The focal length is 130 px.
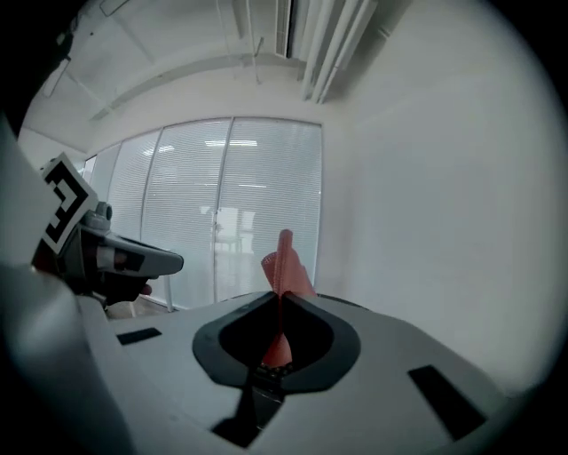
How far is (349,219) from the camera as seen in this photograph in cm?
129.5

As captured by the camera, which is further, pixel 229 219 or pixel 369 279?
pixel 229 219

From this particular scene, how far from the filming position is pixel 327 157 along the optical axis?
4.470 ft

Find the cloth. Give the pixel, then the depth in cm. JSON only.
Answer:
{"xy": [284, 262], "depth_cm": 11.4}

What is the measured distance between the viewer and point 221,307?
7.1 cm

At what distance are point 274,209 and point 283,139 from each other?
0.831 meters

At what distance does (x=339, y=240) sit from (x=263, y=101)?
1942mm

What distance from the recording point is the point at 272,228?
4.478 feet

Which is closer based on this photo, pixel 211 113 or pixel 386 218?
pixel 386 218

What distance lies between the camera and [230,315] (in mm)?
64

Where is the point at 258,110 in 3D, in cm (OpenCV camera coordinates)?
(-30.3, -143.1, 134.8)

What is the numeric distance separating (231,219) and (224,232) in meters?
0.155

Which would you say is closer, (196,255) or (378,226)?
(378,226)

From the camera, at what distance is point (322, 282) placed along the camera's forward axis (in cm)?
132.6

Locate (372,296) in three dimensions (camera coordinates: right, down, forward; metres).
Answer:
(0.673, 0.531, 0.834)

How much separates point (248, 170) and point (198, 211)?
2.332ft

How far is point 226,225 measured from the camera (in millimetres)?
1340

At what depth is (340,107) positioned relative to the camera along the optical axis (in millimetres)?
1367
